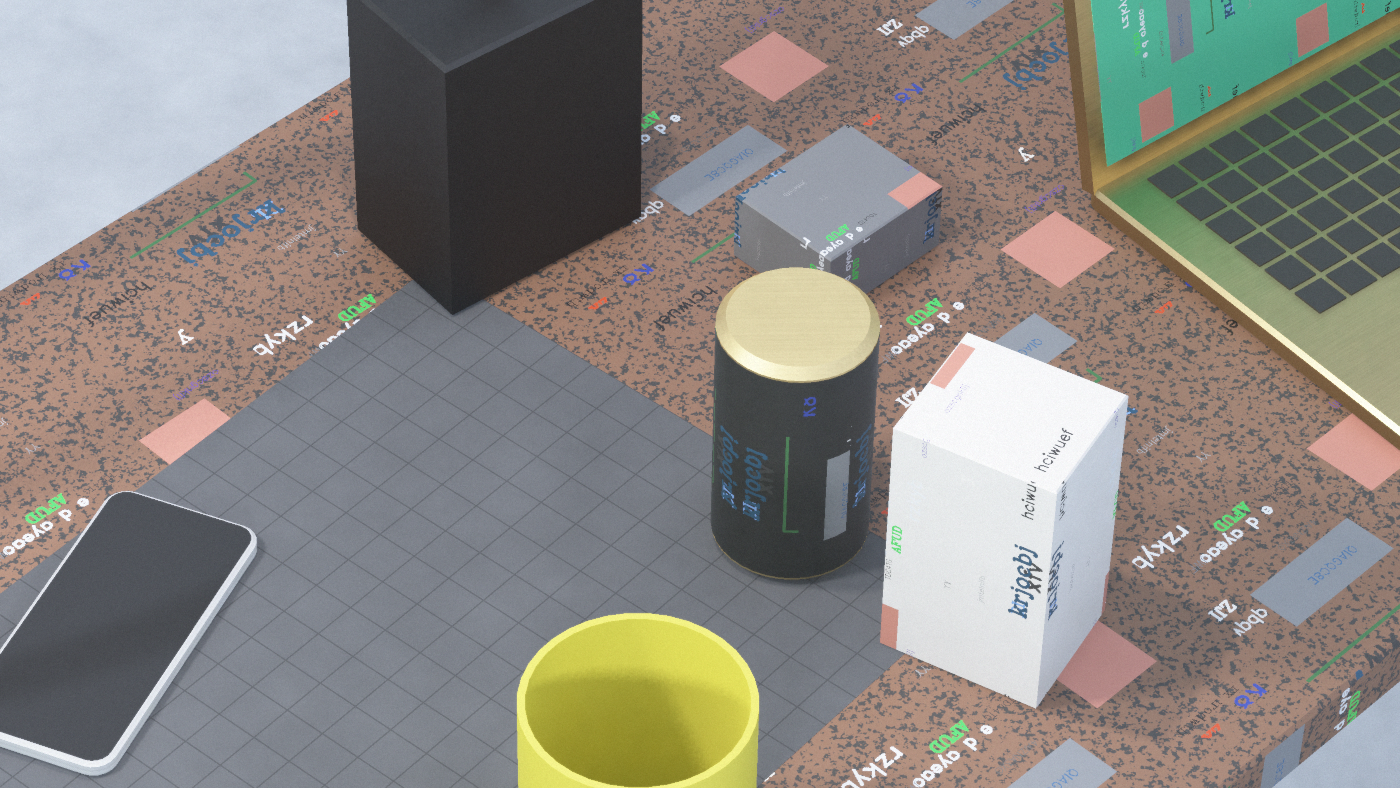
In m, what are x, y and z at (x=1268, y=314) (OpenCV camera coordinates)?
(0.248, -0.035, 2.033)

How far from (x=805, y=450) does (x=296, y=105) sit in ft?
4.113

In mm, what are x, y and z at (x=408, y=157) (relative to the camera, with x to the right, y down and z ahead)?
(-125, -102, 2006)

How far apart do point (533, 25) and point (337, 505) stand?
0.218 meters

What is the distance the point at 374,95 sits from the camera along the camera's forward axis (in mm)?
2006

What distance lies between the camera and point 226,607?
6.283 feet

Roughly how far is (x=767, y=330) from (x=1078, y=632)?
0.589 ft

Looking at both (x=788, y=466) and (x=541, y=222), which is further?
(x=541, y=222)

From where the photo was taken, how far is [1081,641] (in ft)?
6.252

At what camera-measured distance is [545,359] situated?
2.023 m

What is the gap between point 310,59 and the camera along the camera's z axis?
310.4 cm

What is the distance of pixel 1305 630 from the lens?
1.915 metres

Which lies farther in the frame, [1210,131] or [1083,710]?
[1210,131]

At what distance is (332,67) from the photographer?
3.098m

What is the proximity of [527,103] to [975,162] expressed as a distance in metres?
0.238

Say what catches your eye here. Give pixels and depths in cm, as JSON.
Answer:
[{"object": "box", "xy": [1001, 518], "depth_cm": 182.0}]

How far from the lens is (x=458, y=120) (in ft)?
6.451
